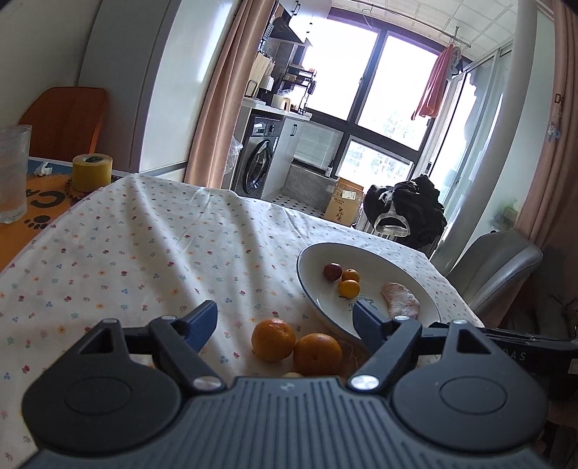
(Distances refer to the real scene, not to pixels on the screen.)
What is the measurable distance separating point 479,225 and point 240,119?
1.509 m

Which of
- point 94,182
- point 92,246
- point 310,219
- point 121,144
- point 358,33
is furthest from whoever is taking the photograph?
point 358,33

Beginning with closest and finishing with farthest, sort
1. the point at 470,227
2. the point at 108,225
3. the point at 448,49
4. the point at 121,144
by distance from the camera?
the point at 108,225 → the point at 121,144 → the point at 470,227 → the point at 448,49

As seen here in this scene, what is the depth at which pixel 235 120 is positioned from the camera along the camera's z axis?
1242 millimetres

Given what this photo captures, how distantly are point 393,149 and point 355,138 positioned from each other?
1.391ft

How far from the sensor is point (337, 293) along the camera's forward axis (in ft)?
1.133

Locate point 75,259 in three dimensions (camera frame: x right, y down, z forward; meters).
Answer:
(-0.237, 0.022, 0.235)

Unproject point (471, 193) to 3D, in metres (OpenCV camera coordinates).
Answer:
(0.953, -0.242, 1.123)

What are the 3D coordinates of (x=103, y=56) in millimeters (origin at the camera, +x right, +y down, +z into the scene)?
(-753, -762, 713)

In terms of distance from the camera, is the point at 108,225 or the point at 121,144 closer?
the point at 108,225

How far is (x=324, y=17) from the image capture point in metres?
2.057

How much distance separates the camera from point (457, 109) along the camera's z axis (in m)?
1.744

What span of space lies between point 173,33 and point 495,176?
1.542 metres

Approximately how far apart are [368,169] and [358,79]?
3.371 ft

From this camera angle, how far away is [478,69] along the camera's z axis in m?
1.358

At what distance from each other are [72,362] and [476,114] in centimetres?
214.5

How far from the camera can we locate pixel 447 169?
1.646 m

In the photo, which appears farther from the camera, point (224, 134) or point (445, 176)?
point (445, 176)

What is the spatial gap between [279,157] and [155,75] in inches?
67.38

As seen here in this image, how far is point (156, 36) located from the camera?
0.652m

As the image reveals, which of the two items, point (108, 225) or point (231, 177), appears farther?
point (231, 177)

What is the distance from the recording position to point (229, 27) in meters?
0.908

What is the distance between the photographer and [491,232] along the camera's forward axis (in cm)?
109.7
